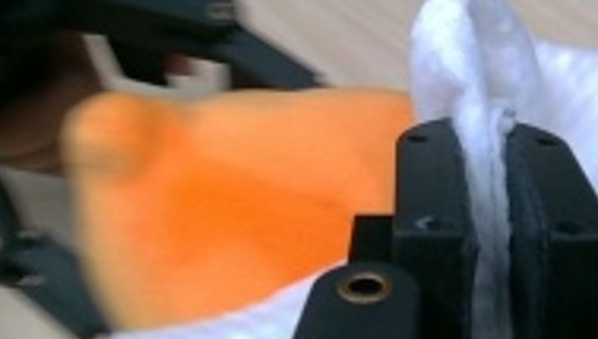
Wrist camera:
farthest of the spot at 105,318 and the spot at 238,315 ... the spot at 105,318
depth at the toy at pixel 226,201 ... 4.6 inches
depth to the spot at 343,74 ... 12.4 inches
Euclidean the toy at pixel 226,201–the spot at 343,74 ... 8.1 inches
viewer distance to the spot at 17,283 ... 6.1 inches
